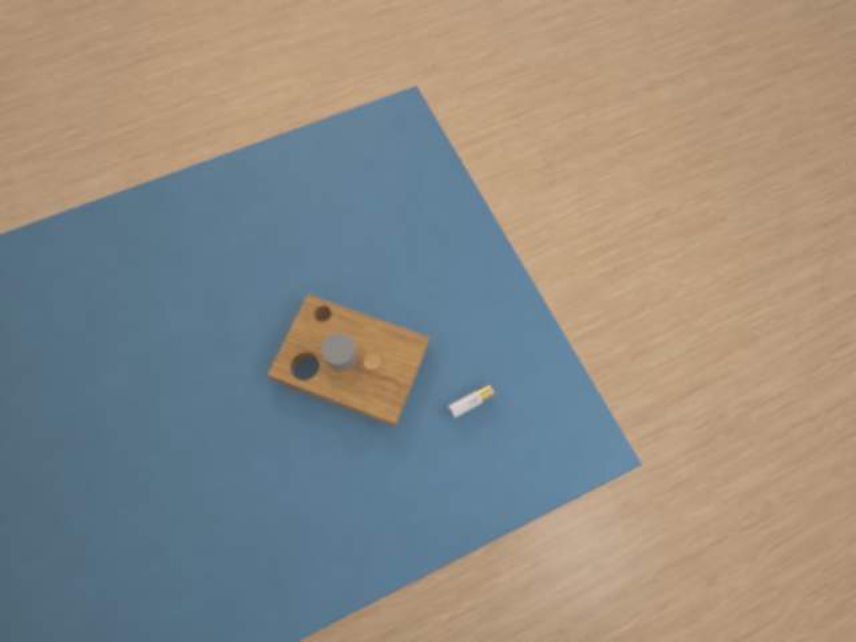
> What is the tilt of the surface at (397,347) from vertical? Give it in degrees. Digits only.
90
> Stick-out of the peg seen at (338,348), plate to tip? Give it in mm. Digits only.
33
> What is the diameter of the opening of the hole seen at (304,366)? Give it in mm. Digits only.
41
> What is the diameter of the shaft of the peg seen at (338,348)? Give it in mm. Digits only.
45
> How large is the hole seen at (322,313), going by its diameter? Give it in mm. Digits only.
26
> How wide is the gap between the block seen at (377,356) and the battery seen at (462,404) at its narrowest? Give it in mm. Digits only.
59
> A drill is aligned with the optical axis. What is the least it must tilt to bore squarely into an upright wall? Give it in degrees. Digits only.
68
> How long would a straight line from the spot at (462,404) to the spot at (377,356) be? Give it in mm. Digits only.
134
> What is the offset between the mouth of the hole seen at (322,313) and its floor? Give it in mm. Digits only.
19
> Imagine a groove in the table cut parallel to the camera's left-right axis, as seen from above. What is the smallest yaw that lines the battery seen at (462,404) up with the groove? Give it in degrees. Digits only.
29
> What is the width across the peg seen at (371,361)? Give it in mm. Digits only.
23
